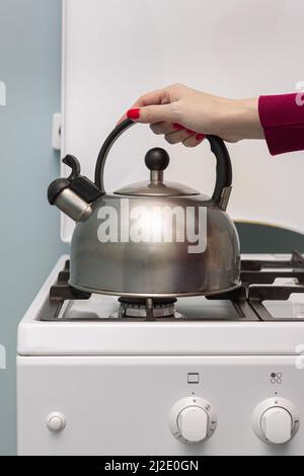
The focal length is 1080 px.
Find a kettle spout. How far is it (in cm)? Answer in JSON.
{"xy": [73, 192], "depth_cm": 130.5}
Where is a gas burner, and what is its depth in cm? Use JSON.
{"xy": [147, 308], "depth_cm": 123.1}
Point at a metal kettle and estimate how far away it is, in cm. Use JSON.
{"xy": [149, 231], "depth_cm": 125.2}
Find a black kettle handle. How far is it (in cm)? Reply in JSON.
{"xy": [214, 147], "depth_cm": 131.4}
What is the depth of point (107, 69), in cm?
162.2
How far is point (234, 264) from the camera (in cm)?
130.5
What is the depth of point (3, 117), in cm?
169.2
